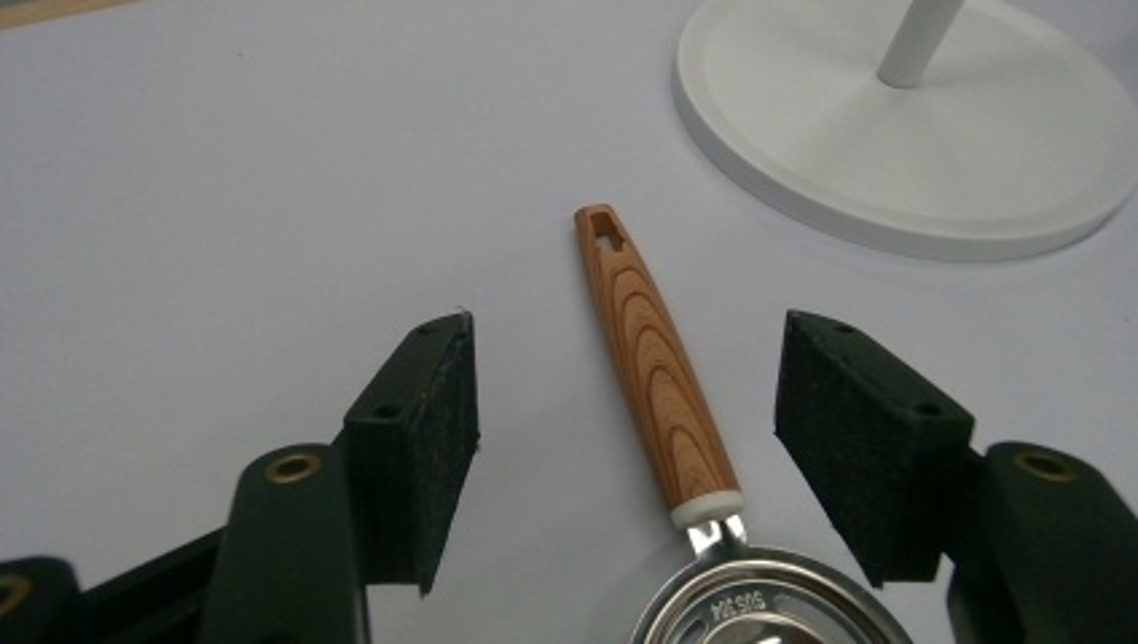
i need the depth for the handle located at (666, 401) roughly 168 millimetres
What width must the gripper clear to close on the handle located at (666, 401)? roughly 21 millimetres
